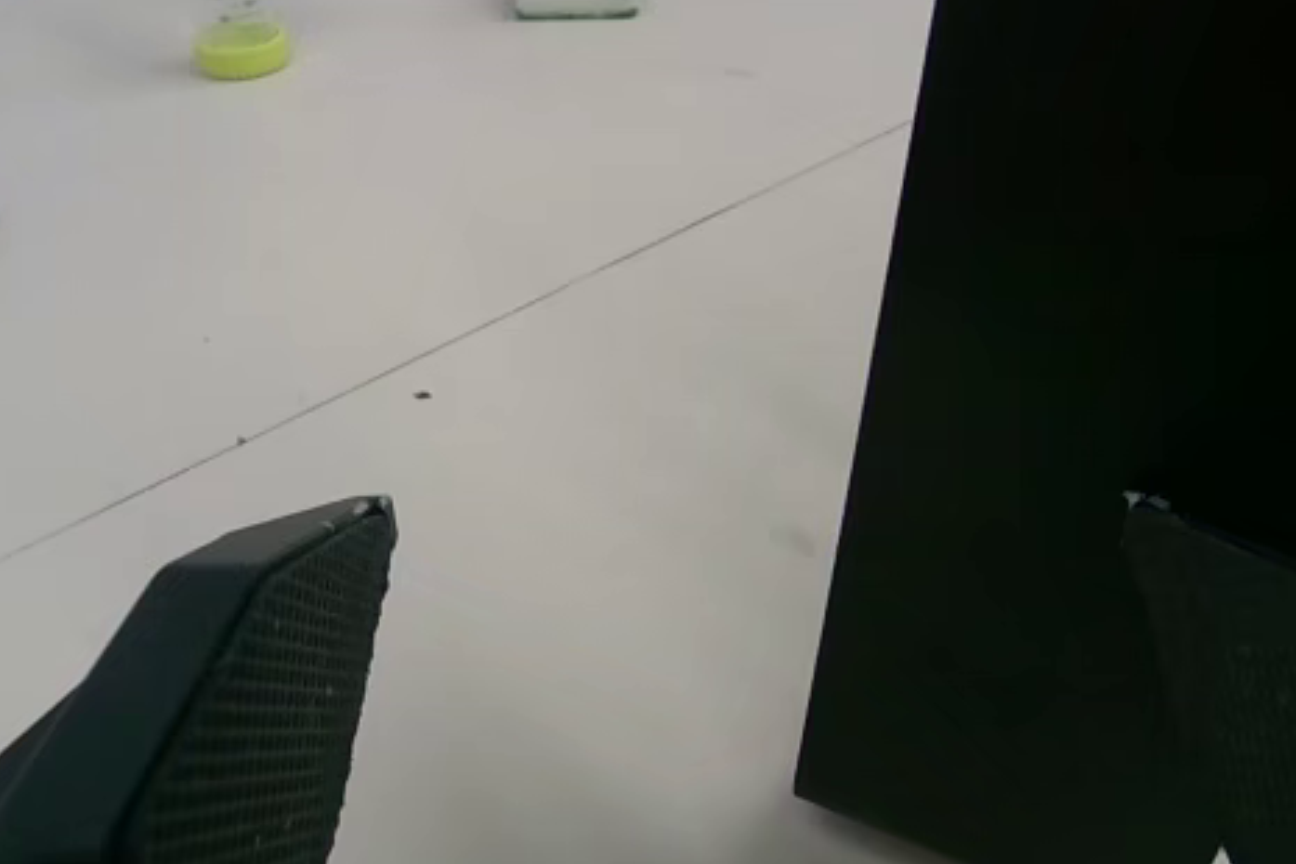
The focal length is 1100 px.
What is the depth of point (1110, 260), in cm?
9.4
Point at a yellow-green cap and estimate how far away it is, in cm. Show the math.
Position in the image: (229, 48)
Edge pixels: (196, 51), (291, 51)
Apparent size = 291 − 196 = 95 px
Physical size ≈ 3.4 cm
Distance = focal length × physical size ÷ apparent size = 1100 × 3.4 ÷ 95 = 39.4 cm
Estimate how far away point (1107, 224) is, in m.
0.093
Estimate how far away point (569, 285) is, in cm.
29.5
